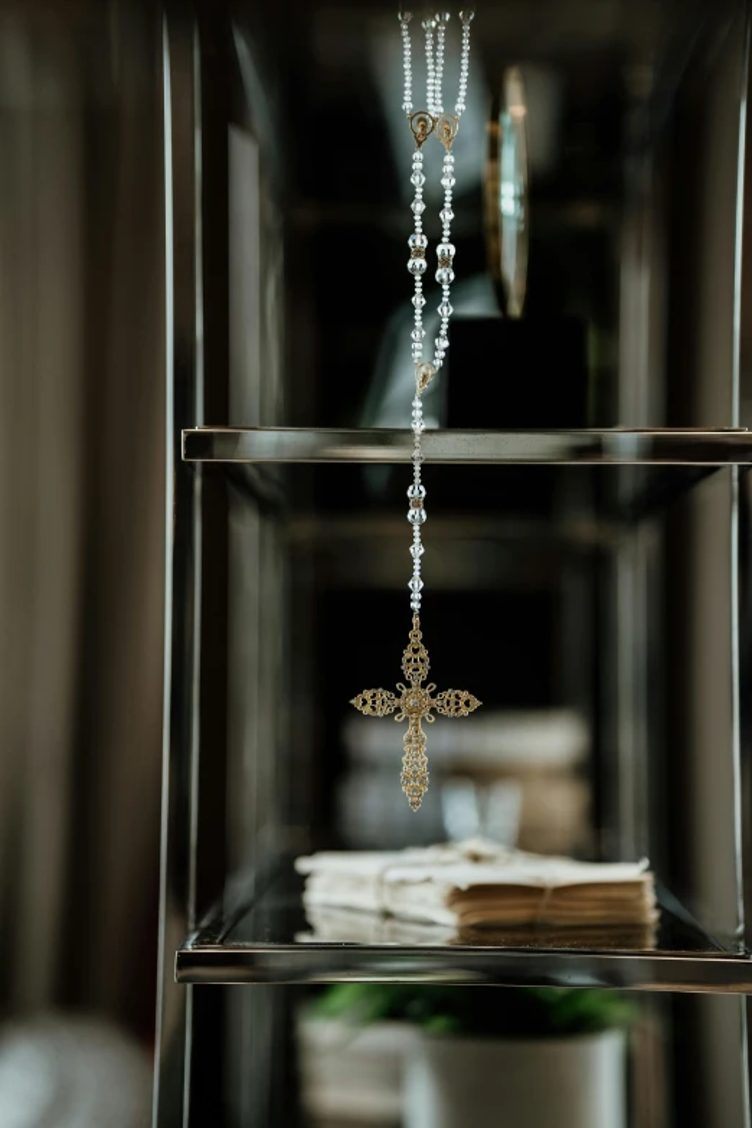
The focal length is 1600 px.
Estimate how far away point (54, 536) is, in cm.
72.6
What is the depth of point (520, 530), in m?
0.898
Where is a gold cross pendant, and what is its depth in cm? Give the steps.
Pixel: (415, 712)
Endpoints: (415, 615), (415, 810)
Size in pixels = 810 - 615 = 195 px
Physical size ≈ 8.7 cm
Distance from the camera = focal length · physical size / size in pixels = 1600 · 8.7 / 195 = 71.4 cm
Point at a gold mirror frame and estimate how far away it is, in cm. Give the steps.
Pixel: (507, 193)
Endpoints: (507, 314), (510, 66)
Size in pixels = √((510 - 507)² + (314 - 66)²) = 248 px
Physical size ≈ 12.0 cm
Distance from the camera = focal length · physical size / size in pixels = 1600 · 12.0 / 248 = 77.4 cm
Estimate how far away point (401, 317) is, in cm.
90.1
